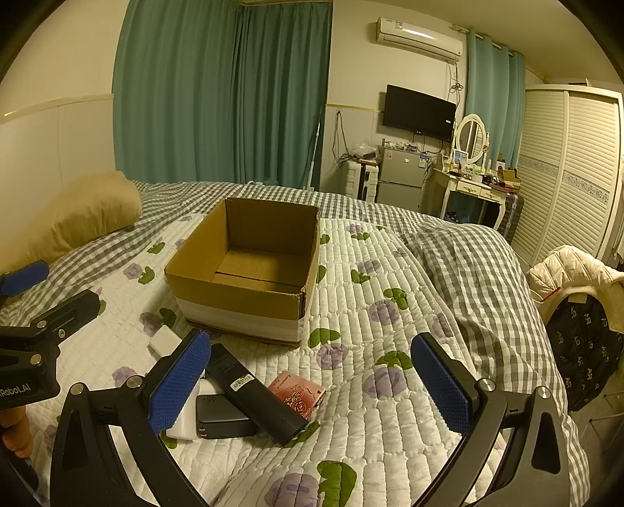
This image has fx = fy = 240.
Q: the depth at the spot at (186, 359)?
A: about 8.0 centimetres
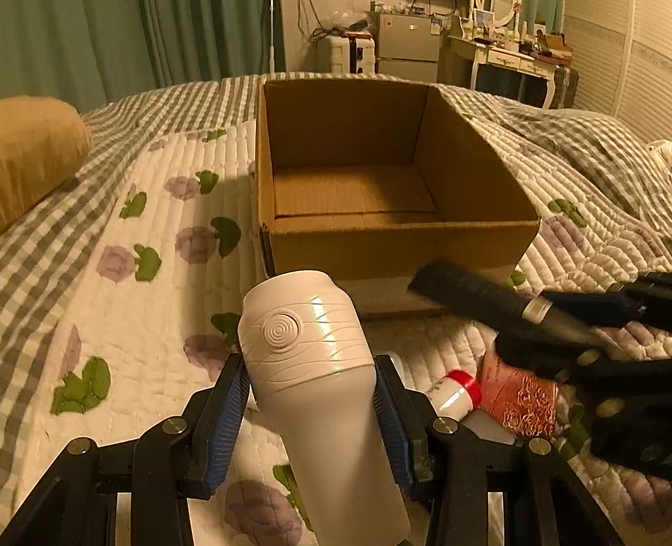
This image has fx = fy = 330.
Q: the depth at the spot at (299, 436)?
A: about 9.2 centimetres
